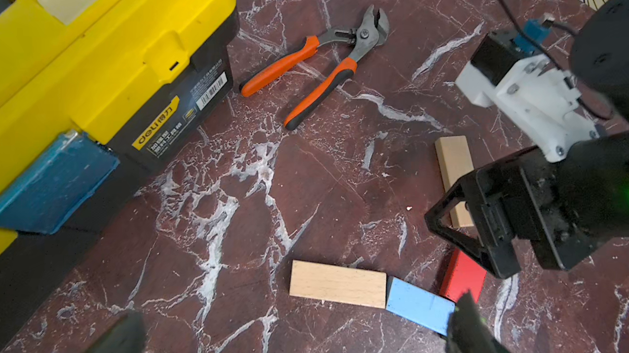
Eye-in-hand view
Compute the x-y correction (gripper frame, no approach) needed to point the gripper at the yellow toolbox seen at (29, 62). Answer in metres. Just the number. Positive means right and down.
-0.149, -0.042
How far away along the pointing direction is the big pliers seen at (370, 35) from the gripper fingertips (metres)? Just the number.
0.345
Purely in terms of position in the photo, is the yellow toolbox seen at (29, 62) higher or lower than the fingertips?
higher
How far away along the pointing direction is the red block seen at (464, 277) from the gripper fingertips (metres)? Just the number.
0.162
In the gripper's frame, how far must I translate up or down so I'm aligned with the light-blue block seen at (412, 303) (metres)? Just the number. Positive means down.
0.176
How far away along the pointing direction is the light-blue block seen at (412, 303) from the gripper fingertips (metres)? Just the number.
0.145
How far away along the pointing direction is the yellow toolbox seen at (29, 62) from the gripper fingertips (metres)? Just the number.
0.121
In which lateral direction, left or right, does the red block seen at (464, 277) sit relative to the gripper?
right
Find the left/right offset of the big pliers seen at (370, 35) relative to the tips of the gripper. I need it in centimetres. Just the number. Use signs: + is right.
9.3
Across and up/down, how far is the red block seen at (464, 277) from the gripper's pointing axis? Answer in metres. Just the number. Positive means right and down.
0.164, 0.163
